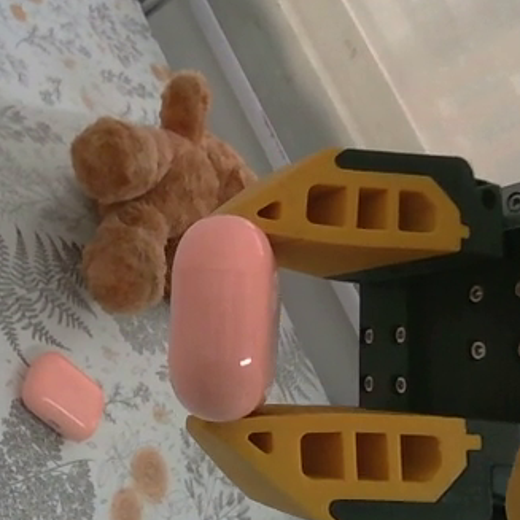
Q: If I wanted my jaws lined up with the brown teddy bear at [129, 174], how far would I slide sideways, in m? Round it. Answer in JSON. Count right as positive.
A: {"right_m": -0.06}
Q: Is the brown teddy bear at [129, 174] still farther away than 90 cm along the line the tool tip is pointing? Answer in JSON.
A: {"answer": false}
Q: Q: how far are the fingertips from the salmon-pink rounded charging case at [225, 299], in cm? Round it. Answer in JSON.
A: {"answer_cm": 4}
